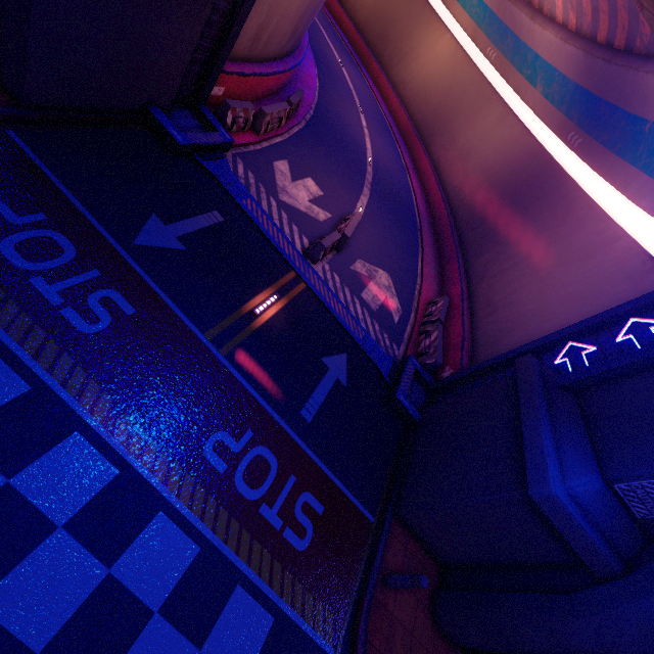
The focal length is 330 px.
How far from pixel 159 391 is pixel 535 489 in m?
7.13

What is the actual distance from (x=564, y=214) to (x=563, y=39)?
36.1 ft

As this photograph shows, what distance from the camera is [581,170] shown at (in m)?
17.1

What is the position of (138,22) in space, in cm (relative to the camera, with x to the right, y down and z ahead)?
(-404, -651, 700)

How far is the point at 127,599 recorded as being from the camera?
15.0 ft

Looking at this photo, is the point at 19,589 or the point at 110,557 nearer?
the point at 19,589

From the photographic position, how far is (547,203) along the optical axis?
17266mm

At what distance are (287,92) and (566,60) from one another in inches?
625

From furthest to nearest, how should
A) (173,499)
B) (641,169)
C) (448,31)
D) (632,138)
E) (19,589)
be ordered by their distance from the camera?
(448,31), (632,138), (641,169), (173,499), (19,589)

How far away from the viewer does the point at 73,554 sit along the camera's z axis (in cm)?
442

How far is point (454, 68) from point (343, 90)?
11557 mm

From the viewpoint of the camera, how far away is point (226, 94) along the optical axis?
11.8m

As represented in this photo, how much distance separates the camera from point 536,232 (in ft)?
53.9

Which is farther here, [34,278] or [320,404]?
[320,404]

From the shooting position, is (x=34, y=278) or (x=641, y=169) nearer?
(x=34, y=278)

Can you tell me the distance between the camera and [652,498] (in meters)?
5.77

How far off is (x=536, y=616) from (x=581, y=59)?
23.9 m

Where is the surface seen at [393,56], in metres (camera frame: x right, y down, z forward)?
(6.98, -28.18, 34.09)

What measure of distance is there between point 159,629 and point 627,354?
10309 millimetres

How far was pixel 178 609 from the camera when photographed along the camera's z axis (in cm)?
487

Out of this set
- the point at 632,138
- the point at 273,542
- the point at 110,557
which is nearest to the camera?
the point at 110,557

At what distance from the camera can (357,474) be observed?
8375 millimetres

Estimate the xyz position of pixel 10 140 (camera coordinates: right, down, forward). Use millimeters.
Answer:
(-6253, -3687, 6465)
